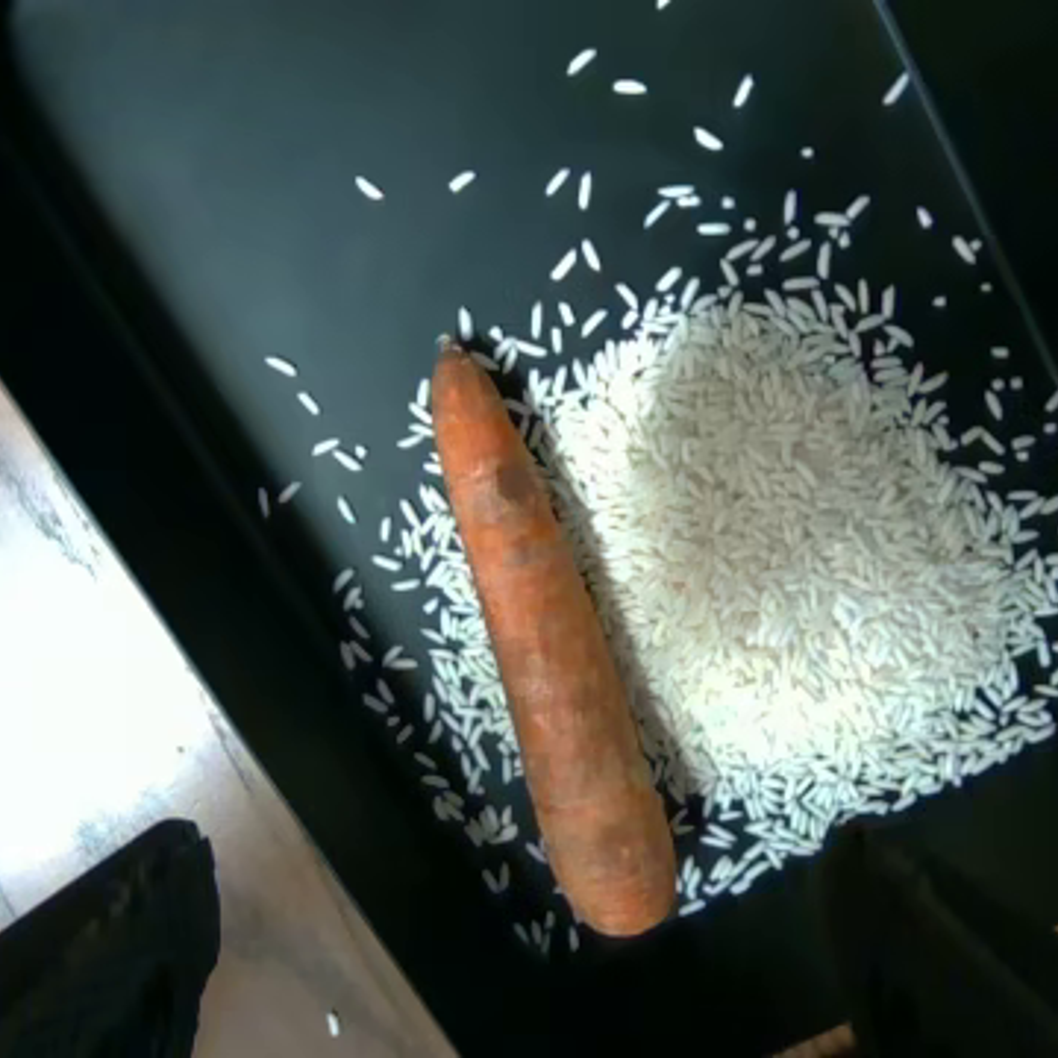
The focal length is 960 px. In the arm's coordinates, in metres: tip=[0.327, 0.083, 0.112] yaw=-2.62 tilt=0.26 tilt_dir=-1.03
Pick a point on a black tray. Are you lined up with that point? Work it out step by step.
Black tray: pixel (121, 277)
Where the gripper would land: (508, 598)
Offset right in the image ≈ -0.084 m
Offset up in the image ≈ 0.064 m
Image right, in the arm's axes = (cos(yaw), sin(yaw)) = (cos(-2.62), sin(-2.62)) = (-0.867, -0.498)
Image up, in the arm's axes = (-sin(yaw), cos(yaw)) = (0.498, -0.867)
Move = offset right × image right + offset up × image up = -0.084 × (-0.867, -0.498) + 0.064 × (0.498, -0.867) = (0.105, -0.014) m
Target = tip + move = (0.327, 0.083) + (0.105, -0.014) = (0.432, 0.069) m
Distance to move = √(0.105² + (-0.014)²) = 0.106 m
Lined up (within 0.02 m)? 0.106 ≥ 0.02, so no
